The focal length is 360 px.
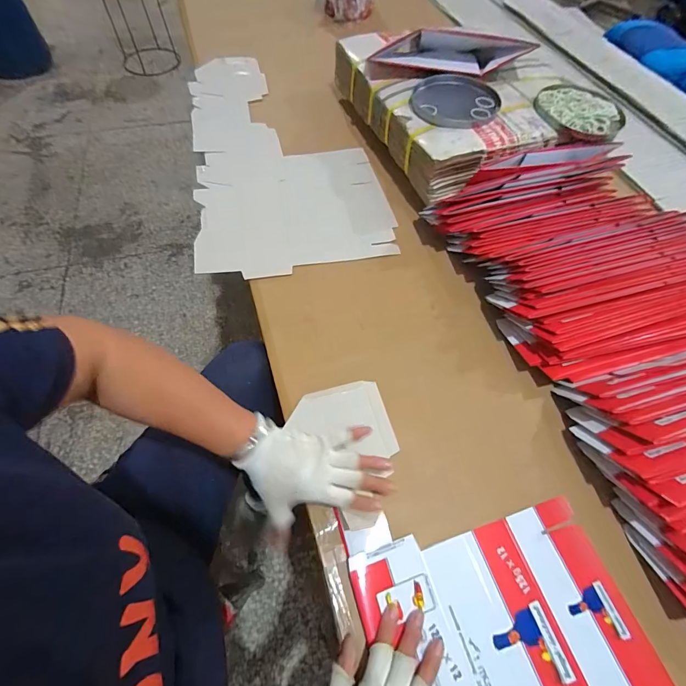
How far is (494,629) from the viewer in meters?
0.394

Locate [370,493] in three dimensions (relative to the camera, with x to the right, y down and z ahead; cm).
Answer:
(3.3, 17.9, 42.8)

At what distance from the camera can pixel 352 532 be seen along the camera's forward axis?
1.403ft

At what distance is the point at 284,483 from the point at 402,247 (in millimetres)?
477

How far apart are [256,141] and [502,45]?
561mm

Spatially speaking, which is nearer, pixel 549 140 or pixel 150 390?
pixel 150 390

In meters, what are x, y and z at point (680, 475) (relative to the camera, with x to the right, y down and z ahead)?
(0.384, 0.151, 0.409)

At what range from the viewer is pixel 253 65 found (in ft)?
3.206

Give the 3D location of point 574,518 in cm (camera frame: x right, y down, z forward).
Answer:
(29.2, 22.1, 45.4)

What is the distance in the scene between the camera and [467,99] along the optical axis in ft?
2.281

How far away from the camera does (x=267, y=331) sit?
0.579 meters

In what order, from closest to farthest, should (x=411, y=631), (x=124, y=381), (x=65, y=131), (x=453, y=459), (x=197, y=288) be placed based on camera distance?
(x=124, y=381) → (x=411, y=631) → (x=453, y=459) → (x=197, y=288) → (x=65, y=131)

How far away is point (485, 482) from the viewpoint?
1.549 feet

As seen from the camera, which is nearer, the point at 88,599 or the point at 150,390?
the point at 88,599

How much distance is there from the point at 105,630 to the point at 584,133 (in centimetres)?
93.3

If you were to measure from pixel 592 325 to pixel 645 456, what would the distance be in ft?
0.611

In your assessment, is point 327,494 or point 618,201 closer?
point 327,494

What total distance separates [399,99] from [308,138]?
1.082ft

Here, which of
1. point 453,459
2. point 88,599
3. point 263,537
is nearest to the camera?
point 88,599

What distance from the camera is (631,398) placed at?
1.507 feet

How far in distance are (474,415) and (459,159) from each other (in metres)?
0.448

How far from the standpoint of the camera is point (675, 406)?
1.470 feet

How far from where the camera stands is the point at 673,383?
0.474m
